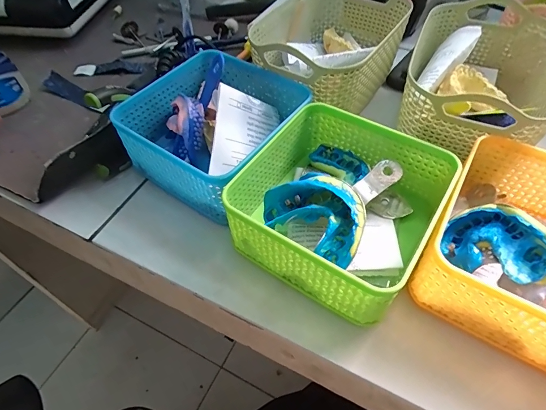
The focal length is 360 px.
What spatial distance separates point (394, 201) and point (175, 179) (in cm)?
18.2

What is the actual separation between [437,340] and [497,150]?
0.496 ft

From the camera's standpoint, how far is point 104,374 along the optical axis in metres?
0.970

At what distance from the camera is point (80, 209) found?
1.032ft

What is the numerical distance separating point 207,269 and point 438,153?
7.70 inches

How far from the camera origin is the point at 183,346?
988 mm

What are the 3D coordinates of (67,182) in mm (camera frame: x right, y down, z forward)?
(-185, -21, 321)

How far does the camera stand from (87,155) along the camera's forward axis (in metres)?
0.319

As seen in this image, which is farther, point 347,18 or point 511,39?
point 347,18

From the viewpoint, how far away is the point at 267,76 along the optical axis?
33.6 cm

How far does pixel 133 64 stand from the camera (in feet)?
1.438

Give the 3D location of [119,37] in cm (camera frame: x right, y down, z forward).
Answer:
(-20.7, -22.6, 48.3)

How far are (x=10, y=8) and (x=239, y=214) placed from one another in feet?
1.708

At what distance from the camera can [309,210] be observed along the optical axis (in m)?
0.257

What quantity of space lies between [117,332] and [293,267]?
0.953 meters

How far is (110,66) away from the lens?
17.78 inches

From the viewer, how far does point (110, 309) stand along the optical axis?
1.022m

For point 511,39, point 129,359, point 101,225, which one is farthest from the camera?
point 129,359

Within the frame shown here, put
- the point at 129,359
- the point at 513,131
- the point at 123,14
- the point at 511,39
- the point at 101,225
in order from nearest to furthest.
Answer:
1. the point at 513,131
2. the point at 101,225
3. the point at 511,39
4. the point at 123,14
5. the point at 129,359

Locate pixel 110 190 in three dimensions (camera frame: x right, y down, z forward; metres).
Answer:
(-0.148, -0.013, 0.327)

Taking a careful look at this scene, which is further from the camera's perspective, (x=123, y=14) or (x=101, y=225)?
(x=123, y=14)

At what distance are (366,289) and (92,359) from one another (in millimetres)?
1032
